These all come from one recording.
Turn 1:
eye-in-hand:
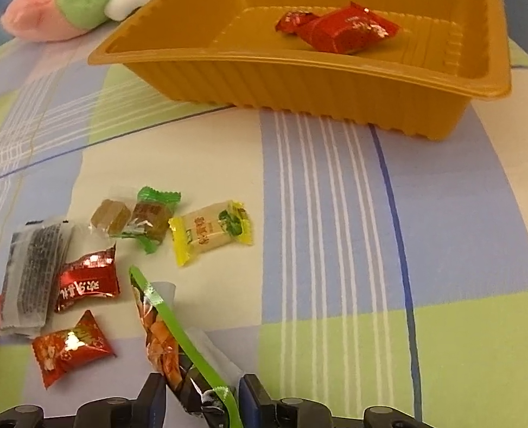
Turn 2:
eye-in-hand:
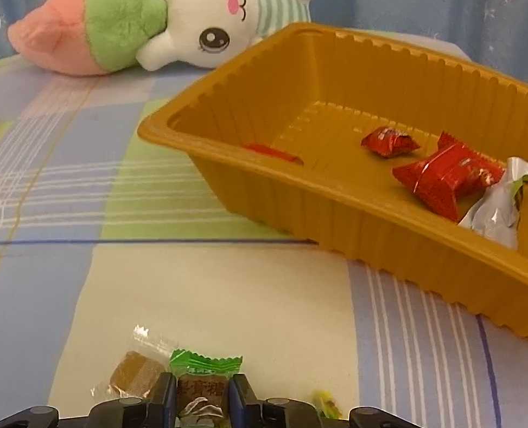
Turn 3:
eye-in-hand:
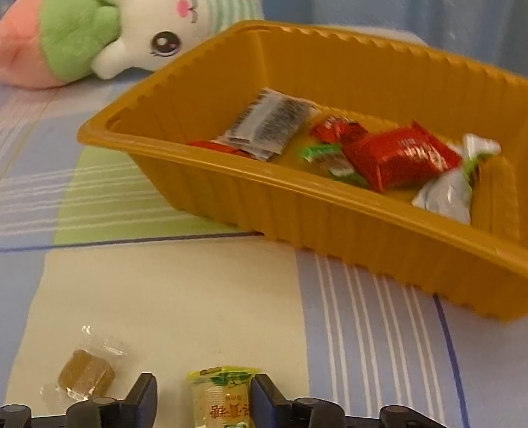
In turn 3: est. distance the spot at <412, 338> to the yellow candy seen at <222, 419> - 9.9 cm
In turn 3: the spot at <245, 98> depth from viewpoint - 32.3 cm
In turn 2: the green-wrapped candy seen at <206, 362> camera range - 14.6 cm
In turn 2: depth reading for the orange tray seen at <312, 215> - 20.2 cm
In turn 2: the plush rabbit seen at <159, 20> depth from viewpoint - 37.2 cm
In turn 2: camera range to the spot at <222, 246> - 23.0 cm
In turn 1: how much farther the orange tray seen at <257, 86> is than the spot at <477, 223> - 5.5 cm
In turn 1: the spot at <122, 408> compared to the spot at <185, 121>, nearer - the spot at <122, 408>
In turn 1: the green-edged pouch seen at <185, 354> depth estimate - 13.2 cm
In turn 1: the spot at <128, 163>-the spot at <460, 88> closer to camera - the spot at <460, 88>
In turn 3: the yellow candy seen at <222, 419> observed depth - 14.2 cm
